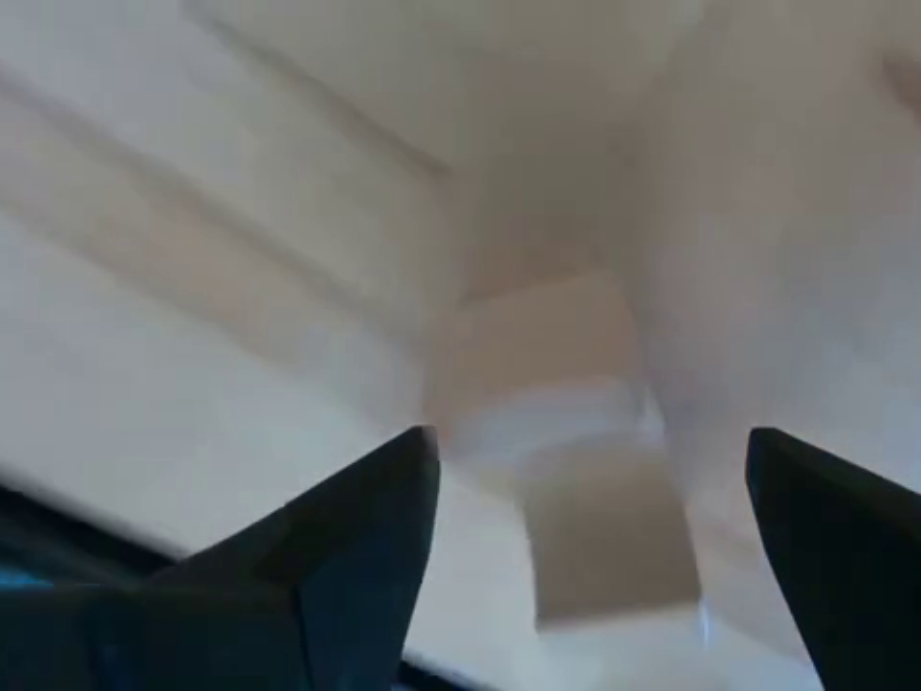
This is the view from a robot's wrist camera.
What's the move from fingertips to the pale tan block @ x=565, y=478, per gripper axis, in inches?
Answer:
left 0.2in; down 0.4in; forward 0.2in
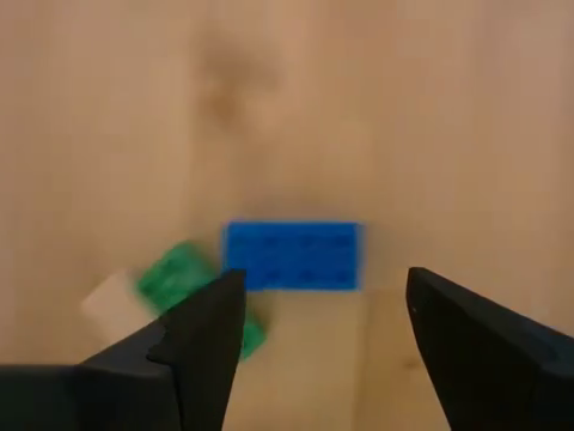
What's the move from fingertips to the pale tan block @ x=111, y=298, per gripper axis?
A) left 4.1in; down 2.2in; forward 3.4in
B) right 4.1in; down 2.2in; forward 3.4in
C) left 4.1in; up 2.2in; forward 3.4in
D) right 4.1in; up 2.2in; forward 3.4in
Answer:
A
